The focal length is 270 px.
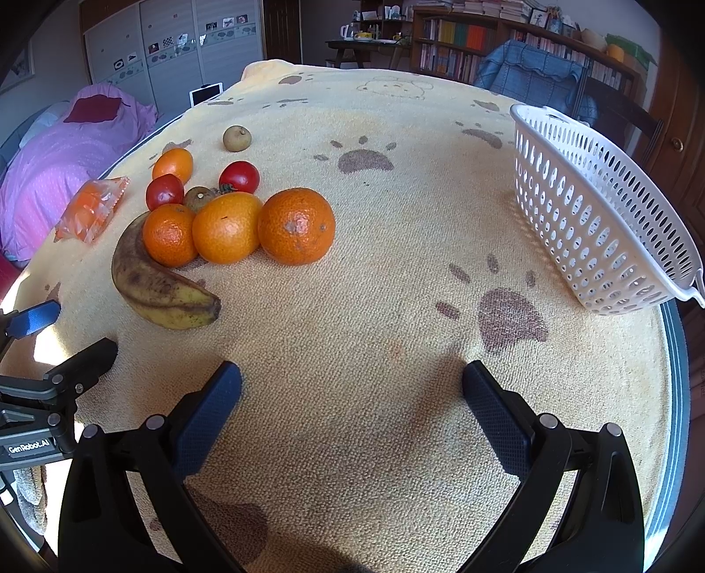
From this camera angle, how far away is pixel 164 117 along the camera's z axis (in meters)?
1.500

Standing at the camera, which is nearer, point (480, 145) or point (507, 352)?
point (507, 352)

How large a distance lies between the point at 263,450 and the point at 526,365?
0.406 feet

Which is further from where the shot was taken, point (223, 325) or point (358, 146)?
point (358, 146)

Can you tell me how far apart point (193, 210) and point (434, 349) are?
159 millimetres

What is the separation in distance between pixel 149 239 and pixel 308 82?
37.8 centimetres

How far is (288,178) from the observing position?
188 mm

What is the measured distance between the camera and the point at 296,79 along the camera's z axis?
35.4 cm

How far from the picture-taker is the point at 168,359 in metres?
0.109

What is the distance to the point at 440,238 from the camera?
0.152m

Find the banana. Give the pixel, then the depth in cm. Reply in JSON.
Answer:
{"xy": [159, 282], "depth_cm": 10.9}

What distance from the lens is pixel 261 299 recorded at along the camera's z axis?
131mm

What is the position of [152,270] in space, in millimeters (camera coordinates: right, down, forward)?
(-102, -10, 113)

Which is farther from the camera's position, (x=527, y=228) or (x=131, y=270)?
(x=527, y=228)

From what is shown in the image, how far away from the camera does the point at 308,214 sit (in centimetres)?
11.8

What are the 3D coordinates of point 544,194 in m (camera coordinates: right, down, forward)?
(0.110, -0.053, 0.117)

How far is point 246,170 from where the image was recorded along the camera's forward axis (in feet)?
0.530

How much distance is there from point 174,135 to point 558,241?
0.414 meters
